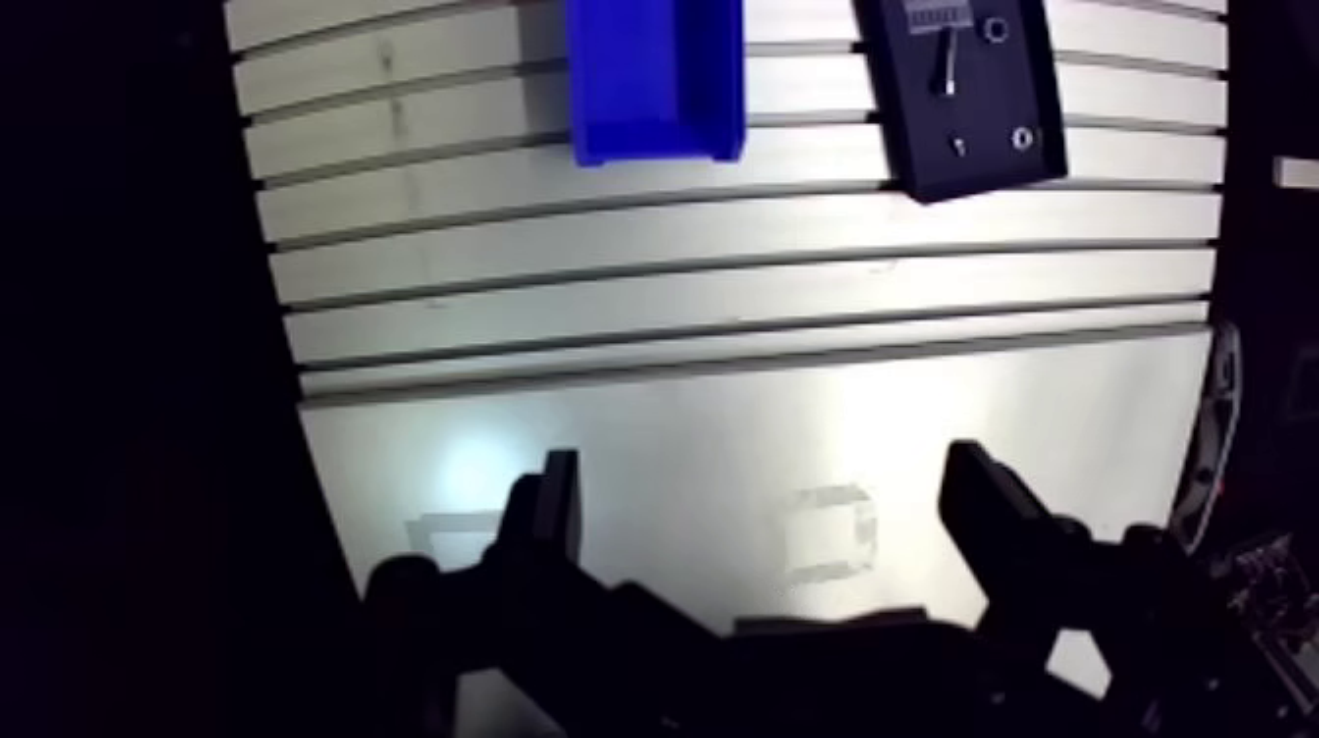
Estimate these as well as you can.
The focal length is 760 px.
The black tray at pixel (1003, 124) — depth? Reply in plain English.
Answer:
The black tray at pixel (1003, 124) sits about 477 mm away.
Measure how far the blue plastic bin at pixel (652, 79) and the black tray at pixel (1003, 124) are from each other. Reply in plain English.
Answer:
About 256 mm apart.
